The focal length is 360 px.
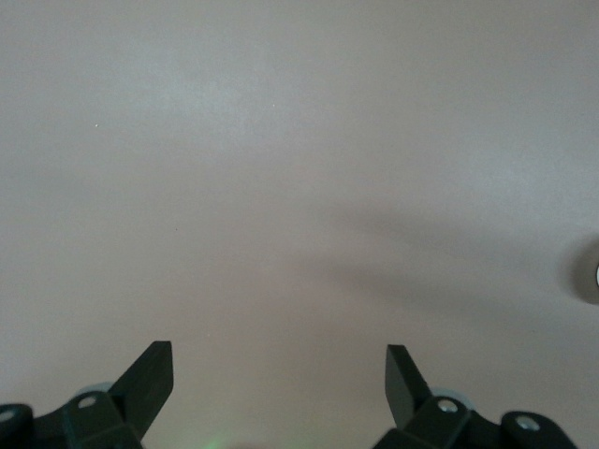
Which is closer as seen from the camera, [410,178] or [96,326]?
[410,178]

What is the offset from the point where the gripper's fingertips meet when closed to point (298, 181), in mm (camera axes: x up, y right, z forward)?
(137, 3, 420)

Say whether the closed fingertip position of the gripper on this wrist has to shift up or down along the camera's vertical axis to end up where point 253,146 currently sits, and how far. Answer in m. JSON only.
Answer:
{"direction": "up", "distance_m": 0.193}

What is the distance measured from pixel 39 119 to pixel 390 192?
1.899ft

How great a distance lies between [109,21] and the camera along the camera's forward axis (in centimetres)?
55.2

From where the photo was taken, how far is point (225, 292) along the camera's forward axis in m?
0.622

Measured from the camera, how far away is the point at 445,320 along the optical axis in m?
0.615

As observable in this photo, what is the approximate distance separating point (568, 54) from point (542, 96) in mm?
66

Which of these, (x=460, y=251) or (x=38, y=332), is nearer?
(x=460, y=251)

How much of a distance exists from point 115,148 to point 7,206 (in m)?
0.219

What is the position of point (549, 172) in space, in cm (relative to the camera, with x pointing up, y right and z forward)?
(8.8, 38.9, 56.6)

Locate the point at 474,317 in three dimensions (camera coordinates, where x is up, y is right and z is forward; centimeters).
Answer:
(-15.1, 29.1, 61.2)

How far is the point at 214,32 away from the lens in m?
0.549

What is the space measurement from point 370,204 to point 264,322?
271 mm

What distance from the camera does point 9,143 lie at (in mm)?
590

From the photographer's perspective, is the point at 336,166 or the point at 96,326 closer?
the point at 336,166

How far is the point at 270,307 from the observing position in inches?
24.56

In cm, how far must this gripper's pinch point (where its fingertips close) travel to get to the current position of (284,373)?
52.0

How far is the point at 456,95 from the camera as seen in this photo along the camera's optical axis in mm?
551

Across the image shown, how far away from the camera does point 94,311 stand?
0.638 metres

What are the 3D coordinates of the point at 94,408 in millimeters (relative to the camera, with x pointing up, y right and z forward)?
(-55, -64, 111)

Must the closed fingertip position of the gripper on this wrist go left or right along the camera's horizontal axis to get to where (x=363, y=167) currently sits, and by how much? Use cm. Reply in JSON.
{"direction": "right", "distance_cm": 10.7}

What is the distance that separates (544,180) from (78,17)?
30.23 inches

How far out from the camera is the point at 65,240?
617mm

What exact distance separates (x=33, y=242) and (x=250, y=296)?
0.386 metres
